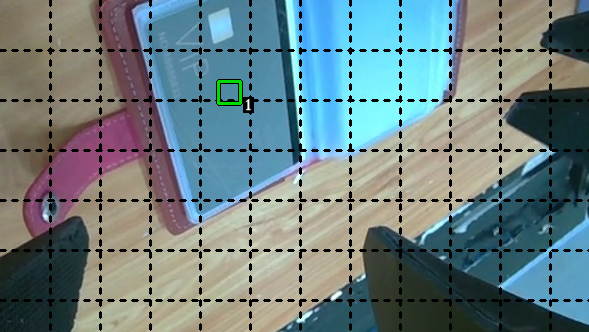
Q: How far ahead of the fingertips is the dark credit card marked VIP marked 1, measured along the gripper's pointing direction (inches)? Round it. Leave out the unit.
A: 3
